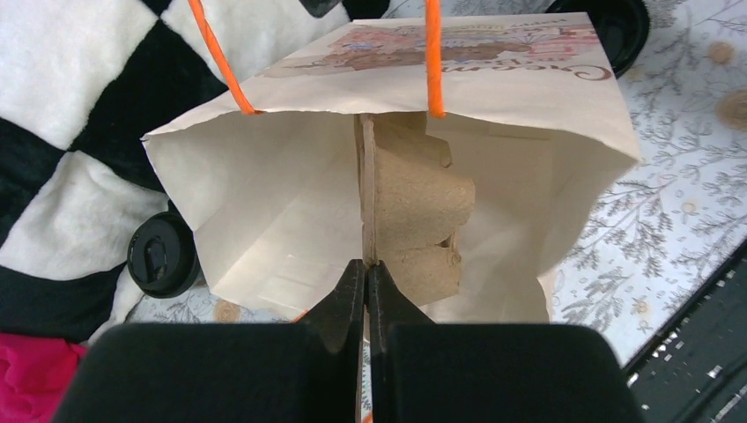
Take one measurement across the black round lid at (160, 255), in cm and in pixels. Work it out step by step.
Real size ~ 8.2 cm
Opposite edges: (152, 218), (170, 297)
Size in pixels = sqrt((170 - 152)**2 + (297 - 218)**2) = 81 px
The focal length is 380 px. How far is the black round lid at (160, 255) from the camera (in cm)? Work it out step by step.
Distance from the camera = focal length * real size / size in pixels = 380 * 8.2 / 81 = 38.5 cm
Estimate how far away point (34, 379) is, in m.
0.44
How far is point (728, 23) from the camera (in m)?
0.34
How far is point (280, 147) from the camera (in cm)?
25.2
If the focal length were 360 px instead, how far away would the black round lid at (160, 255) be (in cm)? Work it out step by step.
Distance from the camera = focal length * real size / size in pixels = 360 * 8.2 / 81 = 36.4 cm
